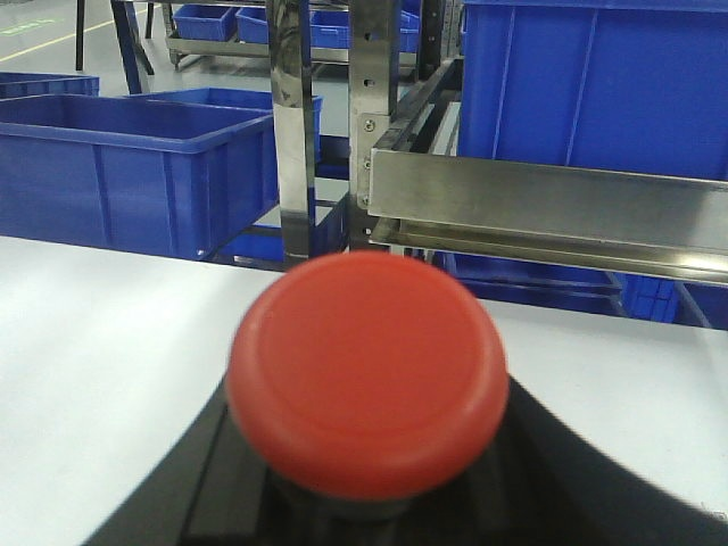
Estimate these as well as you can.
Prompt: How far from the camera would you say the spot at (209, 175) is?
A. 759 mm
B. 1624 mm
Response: A

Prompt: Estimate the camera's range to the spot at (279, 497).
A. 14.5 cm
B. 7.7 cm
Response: B

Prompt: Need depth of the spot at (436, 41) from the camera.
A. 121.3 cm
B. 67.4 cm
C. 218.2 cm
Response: A

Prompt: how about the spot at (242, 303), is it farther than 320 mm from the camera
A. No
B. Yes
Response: B

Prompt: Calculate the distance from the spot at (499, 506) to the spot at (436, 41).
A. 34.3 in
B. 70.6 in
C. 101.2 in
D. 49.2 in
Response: D

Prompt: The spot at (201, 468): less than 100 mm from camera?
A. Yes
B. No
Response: A

